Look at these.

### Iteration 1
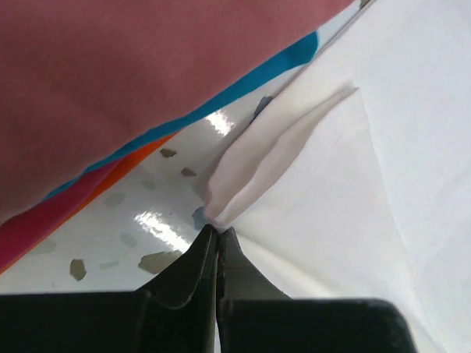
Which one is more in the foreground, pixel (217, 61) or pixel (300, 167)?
pixel (217, 61)
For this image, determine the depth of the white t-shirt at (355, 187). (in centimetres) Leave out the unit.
21.5
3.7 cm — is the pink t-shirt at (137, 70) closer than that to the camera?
no
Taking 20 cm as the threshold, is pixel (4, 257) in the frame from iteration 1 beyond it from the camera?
no
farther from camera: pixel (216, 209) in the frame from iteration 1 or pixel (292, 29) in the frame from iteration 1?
pixel (216, 209) in the frame from iteration 1

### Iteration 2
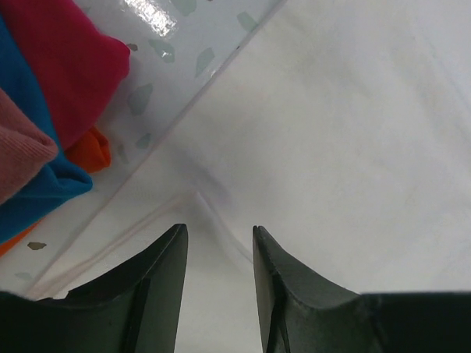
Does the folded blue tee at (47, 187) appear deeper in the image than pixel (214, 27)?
no
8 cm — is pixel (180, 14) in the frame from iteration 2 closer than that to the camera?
no
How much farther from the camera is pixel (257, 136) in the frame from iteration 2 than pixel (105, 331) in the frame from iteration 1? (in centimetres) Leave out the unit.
13.7

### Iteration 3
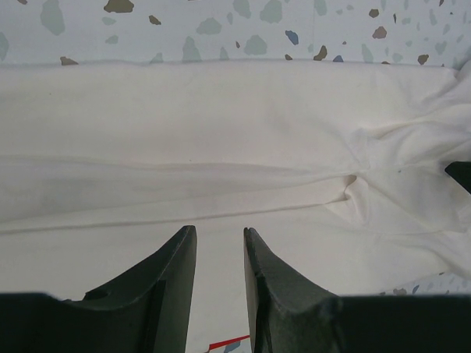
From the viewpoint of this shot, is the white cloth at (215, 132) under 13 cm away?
no
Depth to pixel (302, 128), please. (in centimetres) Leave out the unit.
28.5
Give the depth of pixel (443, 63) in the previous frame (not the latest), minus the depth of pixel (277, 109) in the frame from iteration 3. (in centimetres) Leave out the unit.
-9.4

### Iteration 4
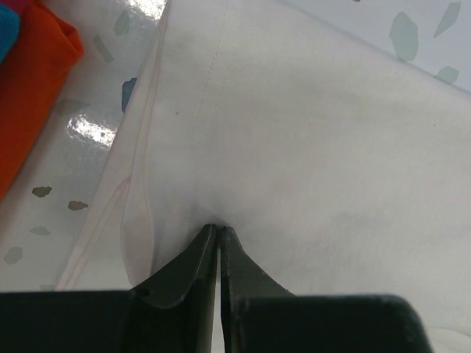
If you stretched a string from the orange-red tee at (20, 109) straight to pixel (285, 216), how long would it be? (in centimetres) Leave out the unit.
12.0
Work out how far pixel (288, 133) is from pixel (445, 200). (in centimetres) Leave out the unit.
9.3
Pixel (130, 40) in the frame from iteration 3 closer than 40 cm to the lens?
yes
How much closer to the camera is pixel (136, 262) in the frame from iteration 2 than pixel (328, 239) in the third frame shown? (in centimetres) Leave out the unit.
22.6
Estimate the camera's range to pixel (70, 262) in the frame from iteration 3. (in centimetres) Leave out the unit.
21.2
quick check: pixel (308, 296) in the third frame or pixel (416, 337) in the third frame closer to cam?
pixel (416, 337) in the third frame
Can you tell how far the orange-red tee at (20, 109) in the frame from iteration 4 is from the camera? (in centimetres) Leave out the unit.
10.8
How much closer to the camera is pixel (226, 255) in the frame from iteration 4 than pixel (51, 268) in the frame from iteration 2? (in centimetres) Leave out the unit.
6.5
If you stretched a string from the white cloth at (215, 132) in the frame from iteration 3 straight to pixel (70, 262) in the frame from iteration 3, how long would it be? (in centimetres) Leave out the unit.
14.4
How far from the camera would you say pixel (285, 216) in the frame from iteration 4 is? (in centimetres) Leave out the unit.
15.4
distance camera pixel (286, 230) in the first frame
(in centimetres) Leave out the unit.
20.3
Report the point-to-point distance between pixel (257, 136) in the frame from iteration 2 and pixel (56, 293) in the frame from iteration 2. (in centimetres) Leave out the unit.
14.7
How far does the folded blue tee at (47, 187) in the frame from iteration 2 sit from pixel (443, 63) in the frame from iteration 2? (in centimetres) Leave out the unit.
20.7
